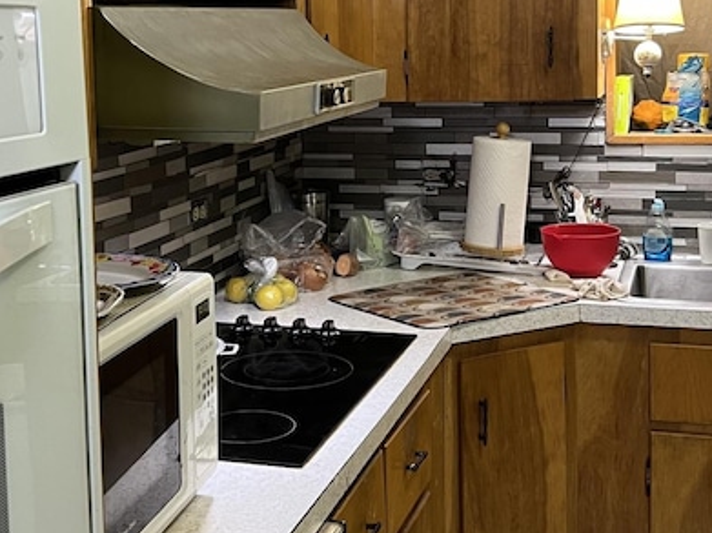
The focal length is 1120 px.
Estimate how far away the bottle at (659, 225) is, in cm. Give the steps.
Edges: (657, 197), (657, 262)
Physical span ~ 17.2 cm
Span in pixels = 262 - 197 = 65 px
Depth = focal length * physical span / span in pixels = 1120 * 17.2 / 65 = 296.4 cm
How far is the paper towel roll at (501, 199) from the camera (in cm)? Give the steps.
Edges: (503, 125), (492, 258)
Physical span ~ 34.4 cm
Span in pixels = sqrt((503 - 492)**2 + (258 - 125)**2) = 133 px
Depth = focal length * physical span / span in pixels = 1120 * 34.4 / 133 = 289.7 cm
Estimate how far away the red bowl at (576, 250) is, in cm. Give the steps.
Edges: (541, 241), (620, 241)
Physical span ~ 19.5 cm
Span in pixels = 620 - 541 = 79 px
Depth = focal length * physical span / span in pixels = 1120 * 19.5 / 79 = 276.5 cm
